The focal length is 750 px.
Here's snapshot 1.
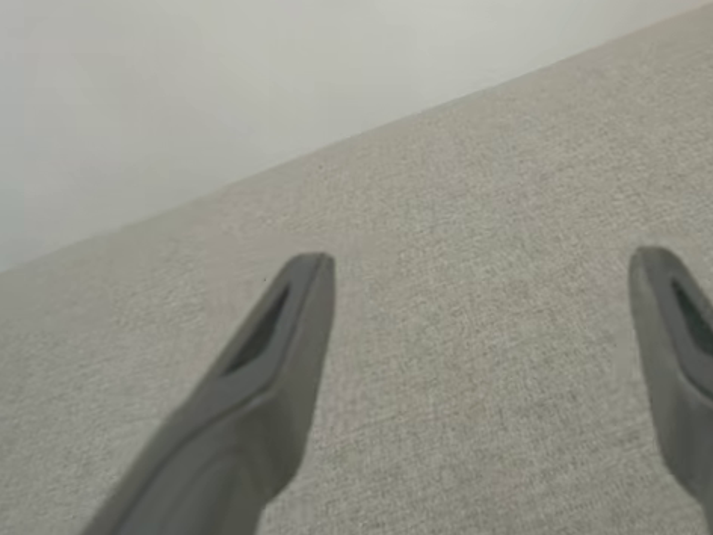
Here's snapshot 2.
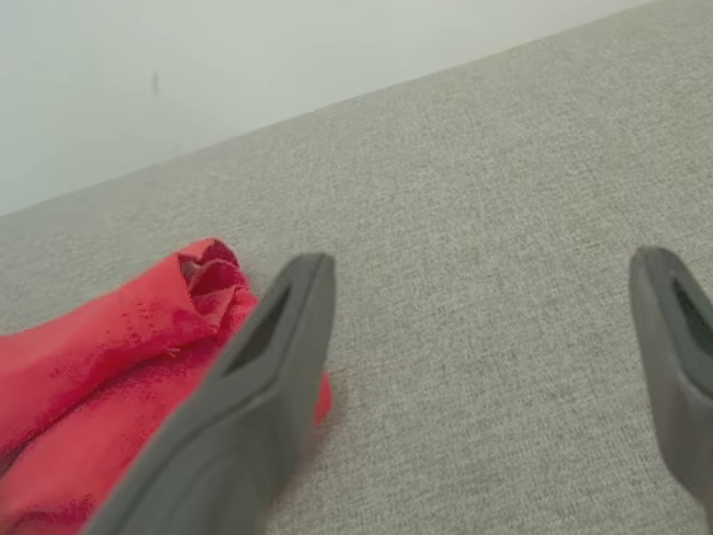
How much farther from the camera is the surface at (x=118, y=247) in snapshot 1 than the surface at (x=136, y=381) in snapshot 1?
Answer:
around 13.4 cm
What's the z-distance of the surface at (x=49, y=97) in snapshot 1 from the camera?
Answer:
around 61.4 cm
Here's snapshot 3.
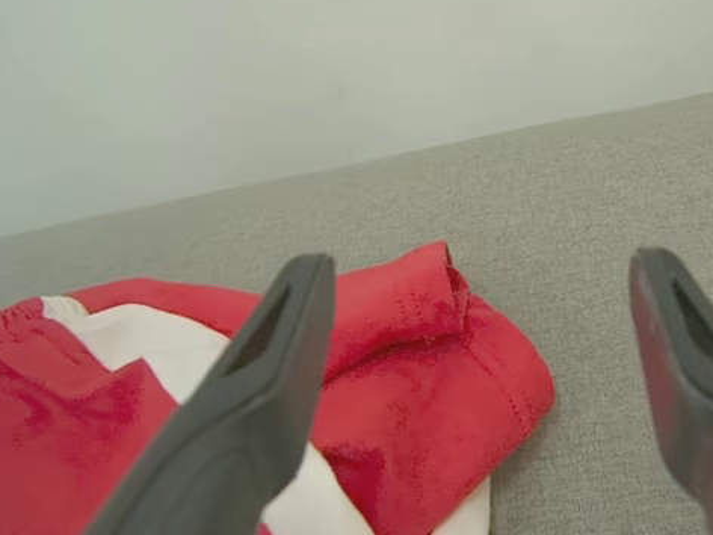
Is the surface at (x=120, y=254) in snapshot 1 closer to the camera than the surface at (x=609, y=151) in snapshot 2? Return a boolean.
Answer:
false
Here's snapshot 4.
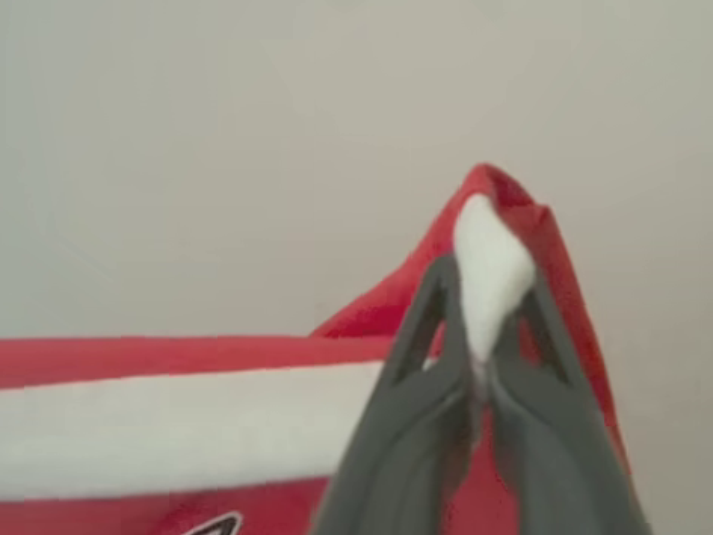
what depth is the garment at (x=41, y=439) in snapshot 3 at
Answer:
around 27.6 cm
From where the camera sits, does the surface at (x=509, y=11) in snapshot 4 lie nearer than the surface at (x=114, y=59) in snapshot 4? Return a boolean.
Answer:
true
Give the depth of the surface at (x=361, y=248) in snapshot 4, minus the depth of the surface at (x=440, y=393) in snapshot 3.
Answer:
12.6 cm
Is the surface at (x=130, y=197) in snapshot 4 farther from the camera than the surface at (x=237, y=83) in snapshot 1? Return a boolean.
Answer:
false
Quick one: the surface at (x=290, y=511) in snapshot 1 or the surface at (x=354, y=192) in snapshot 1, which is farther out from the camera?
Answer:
the surface at (x=354, y=192) in snapshot 1
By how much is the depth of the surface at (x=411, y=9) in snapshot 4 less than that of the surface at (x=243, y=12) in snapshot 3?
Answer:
30.9 cm
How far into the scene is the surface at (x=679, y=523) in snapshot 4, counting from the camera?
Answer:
around 37.8 cm
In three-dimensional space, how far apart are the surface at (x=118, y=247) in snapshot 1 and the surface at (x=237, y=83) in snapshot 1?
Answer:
around 21.9 cm
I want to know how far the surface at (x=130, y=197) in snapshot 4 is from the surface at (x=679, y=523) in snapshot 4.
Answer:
around 34.3 cm
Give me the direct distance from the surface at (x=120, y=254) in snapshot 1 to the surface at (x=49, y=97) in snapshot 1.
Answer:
around 25.2 cm
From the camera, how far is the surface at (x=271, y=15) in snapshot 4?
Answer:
around 37.3 cm
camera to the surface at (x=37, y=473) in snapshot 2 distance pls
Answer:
around 20.4 cm
